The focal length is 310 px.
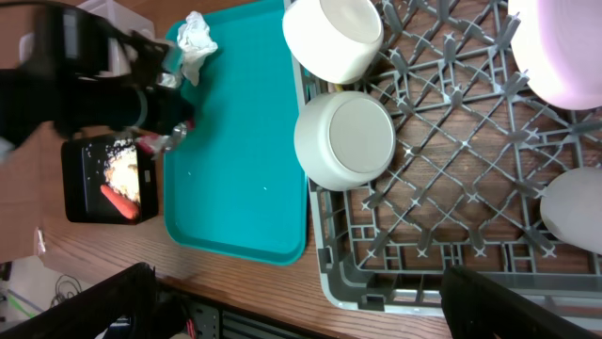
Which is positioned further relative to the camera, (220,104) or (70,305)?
(220,104)

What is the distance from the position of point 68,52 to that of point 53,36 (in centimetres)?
1.7

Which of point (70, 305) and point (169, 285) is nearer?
point (70, 305)

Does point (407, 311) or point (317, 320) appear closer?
point (407, 311)

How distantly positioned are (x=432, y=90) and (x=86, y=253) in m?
0.834

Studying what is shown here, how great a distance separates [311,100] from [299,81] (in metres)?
0.027

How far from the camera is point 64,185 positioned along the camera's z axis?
70.3cm

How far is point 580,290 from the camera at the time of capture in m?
0.292

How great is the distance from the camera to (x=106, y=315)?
0.235 feet

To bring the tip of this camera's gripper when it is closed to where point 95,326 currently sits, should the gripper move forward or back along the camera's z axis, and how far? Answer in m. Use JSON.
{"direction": "back", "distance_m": 0.027}

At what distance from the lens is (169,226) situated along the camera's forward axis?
58.7cm

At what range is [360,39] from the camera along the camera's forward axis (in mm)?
317

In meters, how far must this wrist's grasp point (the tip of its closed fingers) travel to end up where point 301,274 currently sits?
0.403

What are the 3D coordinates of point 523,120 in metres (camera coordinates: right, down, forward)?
(0.248, -0.053, 0.334)

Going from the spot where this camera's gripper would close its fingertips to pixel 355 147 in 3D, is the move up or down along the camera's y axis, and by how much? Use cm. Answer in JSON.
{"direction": "up", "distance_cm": 5.7}

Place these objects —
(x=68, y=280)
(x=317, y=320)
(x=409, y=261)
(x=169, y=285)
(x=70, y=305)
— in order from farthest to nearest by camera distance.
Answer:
(x=68, y=280) > (x=169, y=285) > (x=317, y=320) > (x=409, y=261) > (x=70, y=305)

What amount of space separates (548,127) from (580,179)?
0.251 ft

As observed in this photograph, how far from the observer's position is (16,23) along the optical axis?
0.766 metres

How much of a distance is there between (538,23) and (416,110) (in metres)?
0.143

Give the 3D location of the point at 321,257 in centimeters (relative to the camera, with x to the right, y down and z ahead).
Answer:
(2.6, 10.3, 35.2)

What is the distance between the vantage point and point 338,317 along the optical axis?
44.9 centimetres

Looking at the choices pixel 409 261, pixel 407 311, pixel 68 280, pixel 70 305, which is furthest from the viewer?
pixel 68 280

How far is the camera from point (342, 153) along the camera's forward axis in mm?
316

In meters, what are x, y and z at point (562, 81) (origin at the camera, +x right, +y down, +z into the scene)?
(0.230, -0.075, 0.263)

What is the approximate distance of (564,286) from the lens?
30.2cm

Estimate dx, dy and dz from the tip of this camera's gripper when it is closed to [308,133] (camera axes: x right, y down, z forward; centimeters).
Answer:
(1.2, -7.2, 23.1)

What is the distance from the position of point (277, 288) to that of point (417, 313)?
0.812 feet
